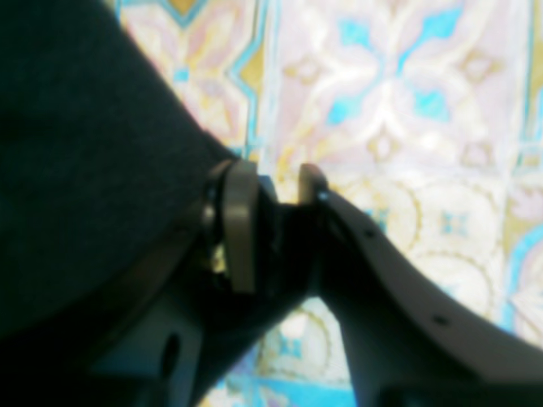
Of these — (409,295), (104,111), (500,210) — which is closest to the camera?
(409,295)

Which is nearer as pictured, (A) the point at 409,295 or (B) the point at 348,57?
(A) the point at 409,295

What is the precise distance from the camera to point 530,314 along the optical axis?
0.115m

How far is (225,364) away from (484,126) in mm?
143

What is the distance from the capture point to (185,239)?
8.2cm

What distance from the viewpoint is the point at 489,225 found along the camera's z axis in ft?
0.385

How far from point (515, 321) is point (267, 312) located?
9.4cm

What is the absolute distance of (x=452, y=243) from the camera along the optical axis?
0.120m

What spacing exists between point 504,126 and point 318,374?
4.84 inches

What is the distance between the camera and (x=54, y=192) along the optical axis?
14.4cm

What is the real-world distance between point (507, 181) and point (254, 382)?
13.2 centimetres

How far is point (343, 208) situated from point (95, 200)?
110mm

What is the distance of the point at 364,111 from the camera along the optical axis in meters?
0.126

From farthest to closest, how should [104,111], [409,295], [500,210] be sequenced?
[104,111], [500,210], [409,295]

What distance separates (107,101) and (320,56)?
0.095m

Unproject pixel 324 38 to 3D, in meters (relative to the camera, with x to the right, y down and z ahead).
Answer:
(0.022, -0.069, 0.129)

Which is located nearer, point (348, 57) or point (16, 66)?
point (348, 57)

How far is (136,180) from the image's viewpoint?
134 millimetres

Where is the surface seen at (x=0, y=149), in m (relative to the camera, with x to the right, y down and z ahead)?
(-0.135, -0.027, 0.153)

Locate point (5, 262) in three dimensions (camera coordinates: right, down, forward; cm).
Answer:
(-12.7, 2.8, 14.7)

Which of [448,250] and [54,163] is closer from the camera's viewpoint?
[448,250]

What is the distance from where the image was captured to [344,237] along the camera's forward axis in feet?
0.274

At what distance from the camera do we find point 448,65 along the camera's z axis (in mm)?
120
